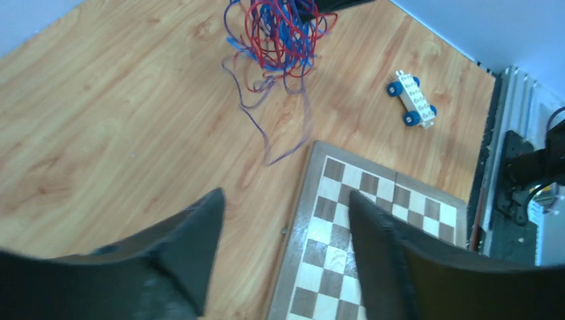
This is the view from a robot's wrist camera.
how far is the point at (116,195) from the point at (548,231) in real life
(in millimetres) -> Around 742mm.
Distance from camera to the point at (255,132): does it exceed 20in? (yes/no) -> no
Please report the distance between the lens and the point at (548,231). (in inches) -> Its depth is about 21.6in.
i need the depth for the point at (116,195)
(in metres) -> That's 0.350m.
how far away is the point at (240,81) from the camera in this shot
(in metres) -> I'd say 0.456m.
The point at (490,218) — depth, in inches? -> It's about 20.4in away.
